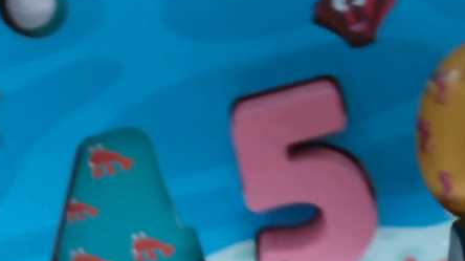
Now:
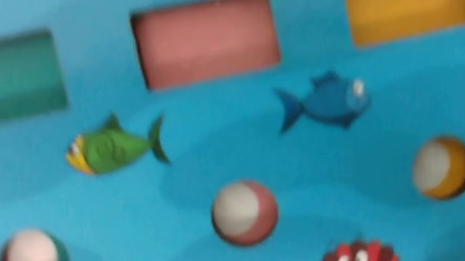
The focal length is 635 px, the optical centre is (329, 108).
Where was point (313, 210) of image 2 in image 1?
out of view
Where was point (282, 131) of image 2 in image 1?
out of view
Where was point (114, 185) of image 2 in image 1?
out of view
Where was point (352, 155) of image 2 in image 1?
out of view
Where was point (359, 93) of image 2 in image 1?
out of view
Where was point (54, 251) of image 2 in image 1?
out of view
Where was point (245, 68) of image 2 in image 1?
out of view
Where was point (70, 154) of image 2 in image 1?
out of view
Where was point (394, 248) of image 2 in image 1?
out of view
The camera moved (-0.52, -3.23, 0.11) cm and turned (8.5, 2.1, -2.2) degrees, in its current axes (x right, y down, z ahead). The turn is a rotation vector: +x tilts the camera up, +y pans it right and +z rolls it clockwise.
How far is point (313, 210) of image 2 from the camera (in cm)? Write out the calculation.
In image 1: out of view, so can't triangulate
Depth ≈ 12.3 cm
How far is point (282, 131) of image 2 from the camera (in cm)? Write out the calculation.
In image 1: out of view, so can't triangulate
Depth ≈ 12.2 cm
